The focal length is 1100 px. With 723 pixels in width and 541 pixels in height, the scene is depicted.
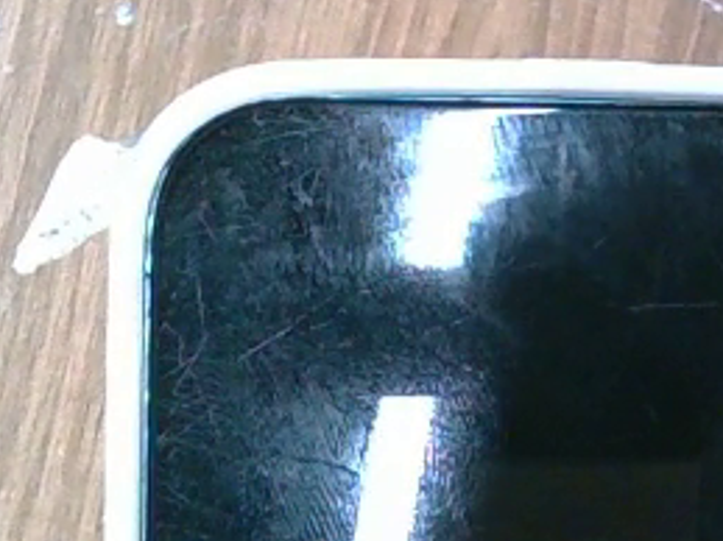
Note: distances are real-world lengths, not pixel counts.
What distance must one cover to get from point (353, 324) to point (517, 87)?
23 mm

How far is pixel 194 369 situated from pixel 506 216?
27mm

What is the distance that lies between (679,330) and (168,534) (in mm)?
43

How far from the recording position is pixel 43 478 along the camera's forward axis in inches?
7.64

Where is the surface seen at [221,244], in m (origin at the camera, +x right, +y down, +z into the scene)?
(-0.011, -0.002, 0.089)

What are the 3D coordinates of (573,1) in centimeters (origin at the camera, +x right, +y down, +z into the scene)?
(4.3, -5.5, 22.0)

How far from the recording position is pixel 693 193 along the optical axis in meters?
0.084

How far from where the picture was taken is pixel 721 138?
8.4 cm

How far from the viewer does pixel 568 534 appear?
0.276ft

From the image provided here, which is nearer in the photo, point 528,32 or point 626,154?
point 626,154

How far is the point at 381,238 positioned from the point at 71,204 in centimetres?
12.0

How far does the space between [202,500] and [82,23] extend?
0.129 m

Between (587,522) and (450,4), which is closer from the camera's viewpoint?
(587,522)

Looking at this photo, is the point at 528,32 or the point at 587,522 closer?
the point at 587,522

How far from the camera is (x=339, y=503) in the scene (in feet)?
0.284

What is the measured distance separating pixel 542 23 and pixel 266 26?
0.055 m

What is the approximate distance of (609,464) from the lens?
84 millimetres

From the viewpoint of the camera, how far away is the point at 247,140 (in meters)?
0.089

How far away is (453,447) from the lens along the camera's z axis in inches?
3.37

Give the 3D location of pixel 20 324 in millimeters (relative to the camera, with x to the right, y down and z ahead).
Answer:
(-55, 9, 194)

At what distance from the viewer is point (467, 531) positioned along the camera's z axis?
85 millimetres
